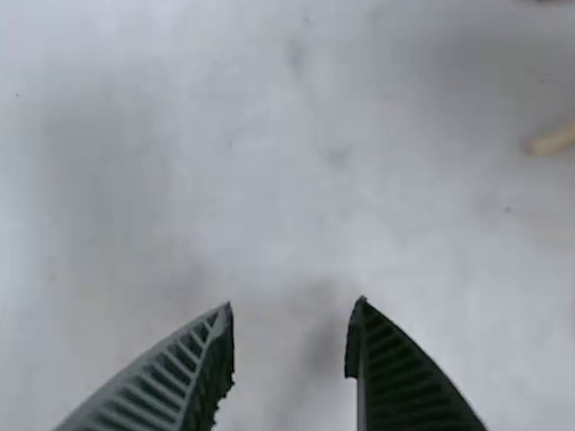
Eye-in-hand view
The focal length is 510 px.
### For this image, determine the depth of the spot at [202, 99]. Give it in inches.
7.5

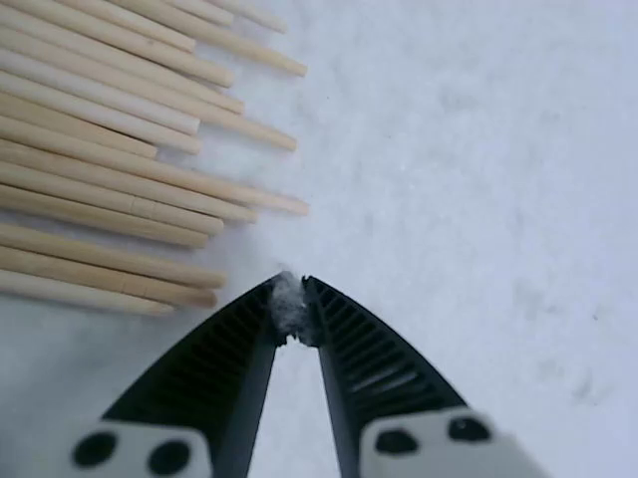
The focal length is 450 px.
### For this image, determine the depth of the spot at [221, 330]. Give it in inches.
4.2

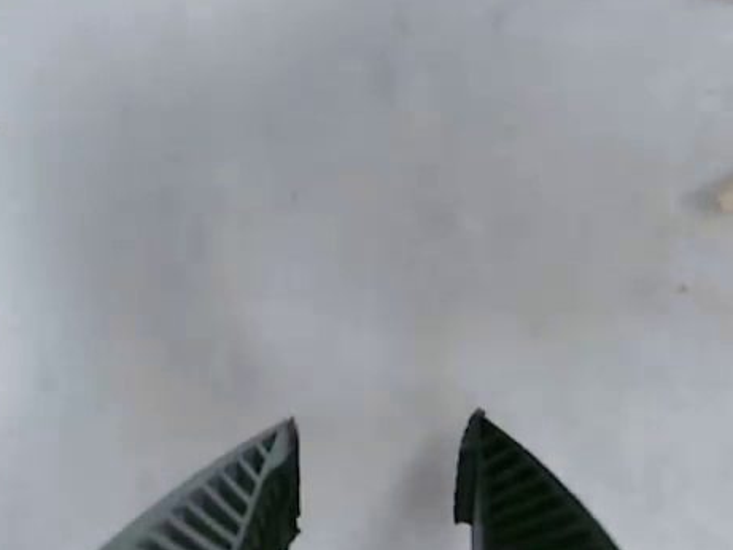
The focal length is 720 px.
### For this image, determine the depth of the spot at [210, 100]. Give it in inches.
7.9

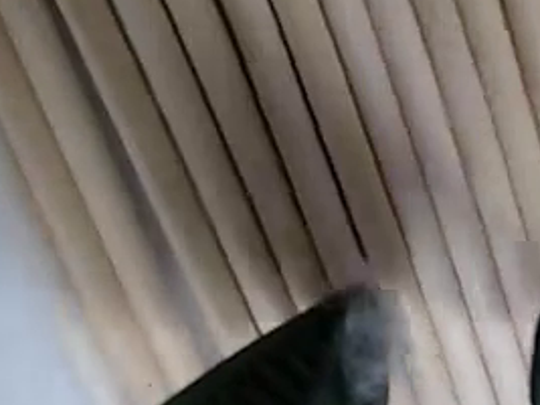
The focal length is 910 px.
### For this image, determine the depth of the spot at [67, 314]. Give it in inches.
5.5

